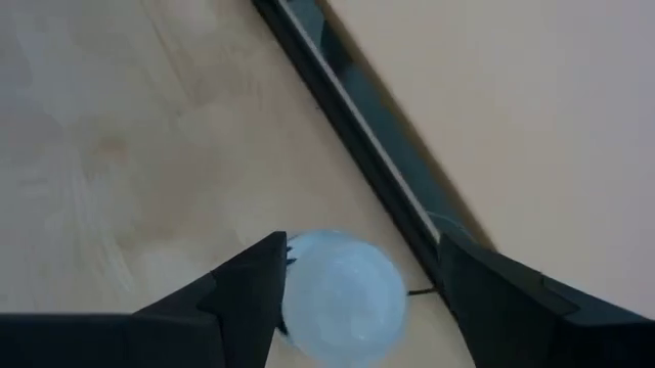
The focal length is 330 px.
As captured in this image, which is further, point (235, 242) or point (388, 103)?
point (388, 103)

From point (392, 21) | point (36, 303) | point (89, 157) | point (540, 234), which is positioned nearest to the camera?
point (36, 303)

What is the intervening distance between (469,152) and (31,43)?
1.339 feet

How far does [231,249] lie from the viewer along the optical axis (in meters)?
0.273

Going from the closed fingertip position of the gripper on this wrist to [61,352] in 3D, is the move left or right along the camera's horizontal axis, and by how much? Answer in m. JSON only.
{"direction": "left", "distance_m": 0.040}

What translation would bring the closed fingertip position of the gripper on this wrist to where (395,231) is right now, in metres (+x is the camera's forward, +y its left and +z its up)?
(0.188, -0.048, -0.024)

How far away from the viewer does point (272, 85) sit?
1.024 ft

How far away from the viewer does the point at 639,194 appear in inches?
13.33

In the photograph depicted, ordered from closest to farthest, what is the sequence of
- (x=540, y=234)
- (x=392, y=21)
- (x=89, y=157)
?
(x=89, y=157), (x=540, y=234), (x=392, y=21)

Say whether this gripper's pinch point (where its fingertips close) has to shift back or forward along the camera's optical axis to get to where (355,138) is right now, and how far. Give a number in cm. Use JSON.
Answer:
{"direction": "forward", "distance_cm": 19.3}

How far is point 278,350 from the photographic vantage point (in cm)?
26.1

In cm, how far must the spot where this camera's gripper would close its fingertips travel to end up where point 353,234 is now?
18.3

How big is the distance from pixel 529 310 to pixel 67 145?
33.6 centimetres

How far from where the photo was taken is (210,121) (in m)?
0.295

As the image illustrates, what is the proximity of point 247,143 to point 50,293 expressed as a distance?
0.187 m

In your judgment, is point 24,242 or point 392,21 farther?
point 392,21

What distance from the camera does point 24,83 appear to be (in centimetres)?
27.9

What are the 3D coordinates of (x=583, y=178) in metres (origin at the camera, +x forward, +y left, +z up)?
(0.333, -0.257, 0.006)

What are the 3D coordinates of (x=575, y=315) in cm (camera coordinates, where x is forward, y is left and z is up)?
(5.6, -4.2, -2.2)

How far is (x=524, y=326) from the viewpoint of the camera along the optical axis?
2.54 inches

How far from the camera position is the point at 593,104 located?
0.358 metres

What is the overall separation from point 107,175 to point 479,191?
327mm

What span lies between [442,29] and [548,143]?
0.532 ft

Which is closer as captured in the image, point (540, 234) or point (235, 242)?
point (235, 242)

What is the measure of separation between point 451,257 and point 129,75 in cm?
31.6

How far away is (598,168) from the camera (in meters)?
0.339

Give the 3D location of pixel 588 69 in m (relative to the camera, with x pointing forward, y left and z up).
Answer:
(0.370, -0.291, 0.130)
